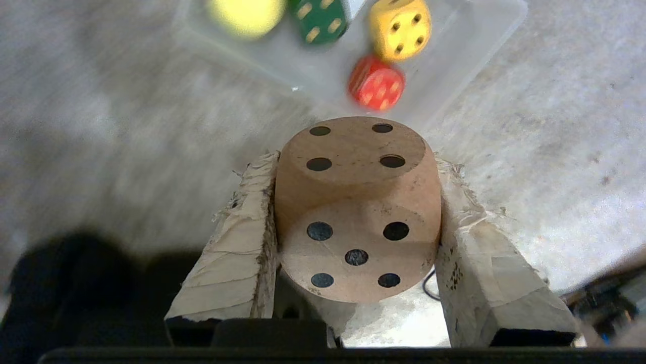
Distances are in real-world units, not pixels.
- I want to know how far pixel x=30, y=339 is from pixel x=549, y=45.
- approx. 666 millimeters
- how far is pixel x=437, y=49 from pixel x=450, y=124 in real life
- approx. 114 millimeters
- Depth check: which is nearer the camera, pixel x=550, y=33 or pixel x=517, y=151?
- pixel x=550, y=33
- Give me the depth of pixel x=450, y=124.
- approx. 451 millimeters
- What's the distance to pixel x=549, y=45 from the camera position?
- approx. 405 millimeters
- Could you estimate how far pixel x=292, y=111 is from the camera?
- approx. 398 millimeters
